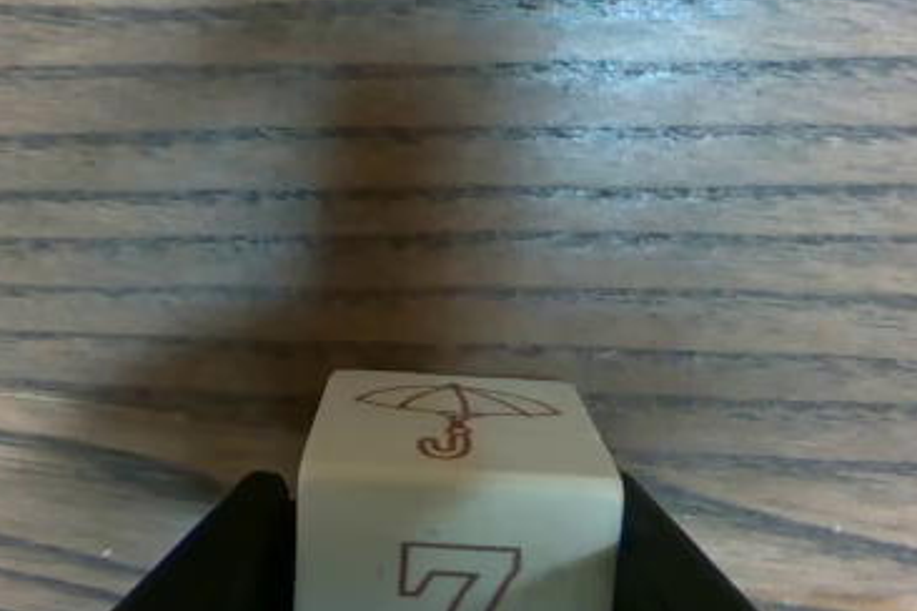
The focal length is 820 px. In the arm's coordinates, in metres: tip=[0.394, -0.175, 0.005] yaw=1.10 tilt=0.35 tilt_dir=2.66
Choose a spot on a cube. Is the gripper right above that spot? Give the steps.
Cube: at (457, 472)
Going straight down, the gripper lands at: (409, 520)
Offset right in the picture ≈ 0.005 m
Offset up in the picture ≈ 0.013 m
Picture right, in the arm's axes = (cos(yaw), sin(yaw)) = (cos(1.10), sin(1.10)) = (0.454, 0.891)
Picture up, in the arm's axes = (-sin(yaw), cos(yaw)) = (-0.891, 0.454)
Move = offset right × picture right + offset up × picture up = 0.005 × (0.454, 0.891) + 0.013 × (-0.891, 0.454) = (-0.009, 0.010) m
Goal = tip + move = (0.394, -0.175) + (-0.009, 0.010) = (0.385, -0.165) m
Distance to move = √((-0.009)² + 0.010²) = 0.013 m
Lined up (within 0.02 m)? 0.013 < 0.02, so yes
